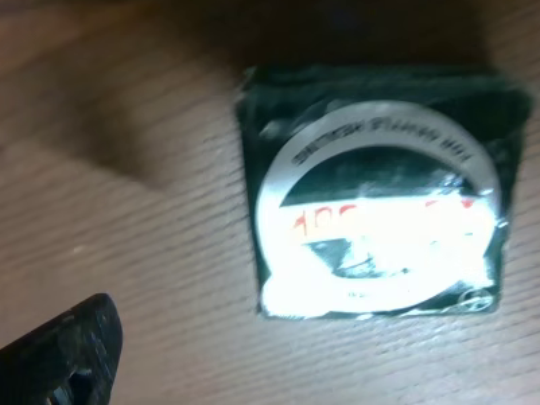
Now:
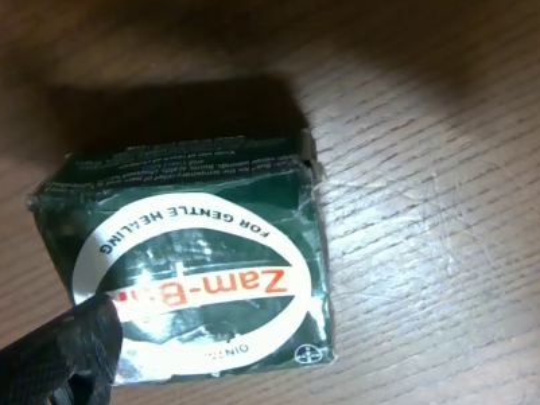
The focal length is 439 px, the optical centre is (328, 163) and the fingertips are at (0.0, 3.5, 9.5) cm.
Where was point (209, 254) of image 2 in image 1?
[397, 176]
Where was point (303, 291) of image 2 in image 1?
[484, 228]
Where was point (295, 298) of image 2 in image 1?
[472, 235]
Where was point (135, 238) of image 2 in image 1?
[330, 150]
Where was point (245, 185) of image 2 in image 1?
[461, 98]
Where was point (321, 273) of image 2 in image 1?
[508, 210]
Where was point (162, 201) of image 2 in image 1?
[371, 108]
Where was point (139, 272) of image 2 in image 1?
[324, 189]
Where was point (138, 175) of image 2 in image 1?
[350, 79]
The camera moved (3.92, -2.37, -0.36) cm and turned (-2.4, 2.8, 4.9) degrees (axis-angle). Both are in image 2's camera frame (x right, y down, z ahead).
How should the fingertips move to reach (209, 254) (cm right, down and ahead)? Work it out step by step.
In image 1: (397, 176)
Lens distortion: small
With the camera's turn undone = (397, 176) rotated by (2.4, -2.8, -4.9) degrees = (375, 153)
Parallax in x = 375 - 209 = 166 px
Pixels from centre = 375 - 328 = 47 px
Depth = (focal length · move right - pixels from centre · move ahead) / parallax = (439 · 3.92 - 47 · (-0.36)) / 166 = (1720.88 - (-16.92)) / 166 = 1737.8 / 166 = 10.5 cm
Right of the camera = (x - centre x) · depth / focal length = (209 - 328) · 10.5 / 439 = -2.8 cm
Down from the camera = (y - centre y) · depth / focal length = (254 - 163) · 10.5 / 439 = 2.2 cm
From the fingertips = (right, down, depth) - fingertips = (-2.8, 2.2, 10.5) - (0.0, 3.5, 9.5) = (-2.8, -1.3, 1.0) cm
Would closing now pinch that exact spot? maybe
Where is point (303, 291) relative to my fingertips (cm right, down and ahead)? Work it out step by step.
In image 1: (484, 228)
Lens distortion: small
With the camera's turn undone = (484, 228) rotated by (2.4, -2.8, -4.9) degrees = (464, 196)
Parallax in x = 464 - 303 = 161 px
Pixels from centre = 464 - 328 = 136 px
Depth = (focal length · move right - pixels from centre · move ahead) / parallax = (439 · 3.92 - 136 · (-0.36)) / 161 = (1720.88 - (-48.96)) / 161 = 1769.84 / 161 = 11.0 cm
Right of the camera = (x - centre x) · depth / focal length = (303 - 328) · 11.0 / 439 = -0.6 cm
Down from the camera = (y - centre y) · depth / focal length = (291 - 163) · 11.0 / 439 = 3.2 cm
From the fingertips = (right, down, depth) - fingertips = (-0.6, 3.2, 11.0) - (0.0, 3.5, 9.5) = (-0.6, -0.3, 1.5) cm
Would closing now pinch that exact spot? maybe
